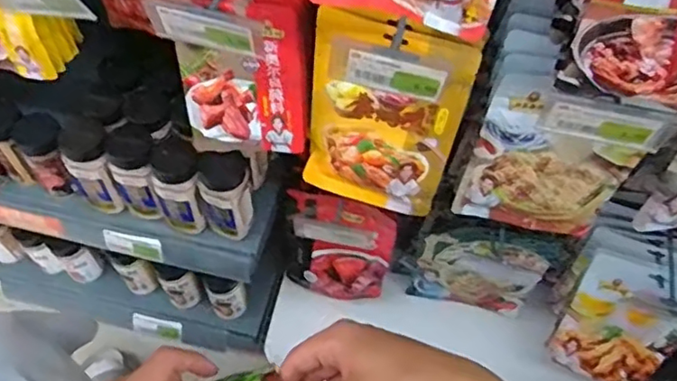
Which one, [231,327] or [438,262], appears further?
[231,327]

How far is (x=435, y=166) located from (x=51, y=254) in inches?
25.29

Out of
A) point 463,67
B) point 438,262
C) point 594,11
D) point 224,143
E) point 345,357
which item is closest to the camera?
point 345,357

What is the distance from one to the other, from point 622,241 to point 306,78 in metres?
0.488

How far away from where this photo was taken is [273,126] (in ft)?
2.096

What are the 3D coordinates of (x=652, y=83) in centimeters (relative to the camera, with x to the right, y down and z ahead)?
(23.2, -7.9, 43.7)

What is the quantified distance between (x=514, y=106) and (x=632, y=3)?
17.0cm

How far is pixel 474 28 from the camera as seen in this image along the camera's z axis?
1.652ft

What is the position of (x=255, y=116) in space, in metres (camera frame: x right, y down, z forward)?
(-0.089, -0.078, 0.630)

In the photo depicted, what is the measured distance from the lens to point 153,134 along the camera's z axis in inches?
29.92

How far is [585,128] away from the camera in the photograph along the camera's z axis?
1.618ft

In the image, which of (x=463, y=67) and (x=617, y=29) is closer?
(x=617, y=29)

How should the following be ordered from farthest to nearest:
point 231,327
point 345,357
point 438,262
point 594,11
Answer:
point 231,327
point 438,262
point 594,11
point 345,357

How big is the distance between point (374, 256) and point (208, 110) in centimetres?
38.3

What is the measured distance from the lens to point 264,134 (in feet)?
2.119

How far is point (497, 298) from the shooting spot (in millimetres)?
957

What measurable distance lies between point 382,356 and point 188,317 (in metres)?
0.685

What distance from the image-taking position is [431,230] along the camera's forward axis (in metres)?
0.842

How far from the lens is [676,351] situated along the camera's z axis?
2.687ft

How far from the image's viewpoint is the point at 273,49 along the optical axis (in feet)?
1.901

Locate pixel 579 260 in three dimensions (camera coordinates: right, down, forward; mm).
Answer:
(342, 99, 841)

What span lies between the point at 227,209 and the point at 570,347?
0.528 metres
